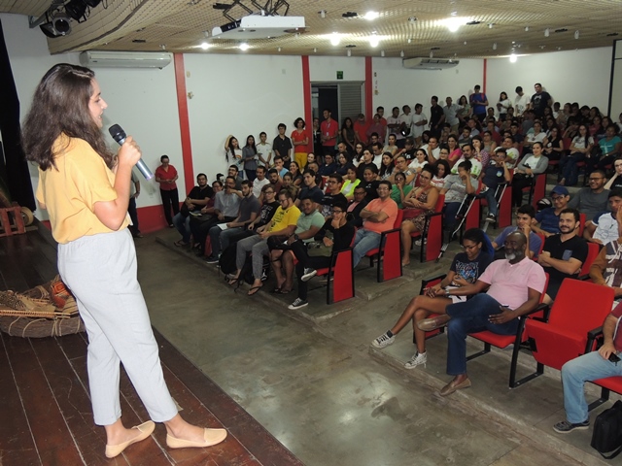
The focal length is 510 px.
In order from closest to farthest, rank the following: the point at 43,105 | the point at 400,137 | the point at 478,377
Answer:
the point at 43,105 → the point at 478,377 → the point at 400,137

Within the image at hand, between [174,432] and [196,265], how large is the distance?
233 inches

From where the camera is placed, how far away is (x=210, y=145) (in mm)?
10438

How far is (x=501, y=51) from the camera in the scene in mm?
12422

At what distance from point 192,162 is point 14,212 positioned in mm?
3871

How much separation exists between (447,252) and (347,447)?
3.71 m

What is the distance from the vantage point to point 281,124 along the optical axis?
35.9 ft

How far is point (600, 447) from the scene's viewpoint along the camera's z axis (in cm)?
290

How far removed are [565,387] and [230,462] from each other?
219 cm

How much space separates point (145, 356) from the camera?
1.88 metres

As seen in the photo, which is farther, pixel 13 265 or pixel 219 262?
pixel 219 262

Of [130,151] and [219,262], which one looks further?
[219,262]

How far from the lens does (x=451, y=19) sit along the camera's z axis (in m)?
7.10

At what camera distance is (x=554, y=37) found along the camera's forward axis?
961cm

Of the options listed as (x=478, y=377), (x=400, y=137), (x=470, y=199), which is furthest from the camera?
(x=400, y=137)

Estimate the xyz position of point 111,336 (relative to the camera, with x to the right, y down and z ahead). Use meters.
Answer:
(-0.71, 0.37, 1.83)

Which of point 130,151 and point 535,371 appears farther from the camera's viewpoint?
point 535,371

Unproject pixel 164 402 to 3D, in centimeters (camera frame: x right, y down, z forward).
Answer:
(-55, 64, 192)

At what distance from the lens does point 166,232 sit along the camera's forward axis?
9742mm

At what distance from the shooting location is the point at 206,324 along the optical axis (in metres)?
5.64

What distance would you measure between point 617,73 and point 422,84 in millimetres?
4580

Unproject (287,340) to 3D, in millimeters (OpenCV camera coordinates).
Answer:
(-237, 1071, 5109)

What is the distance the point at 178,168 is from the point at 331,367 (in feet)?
22.1
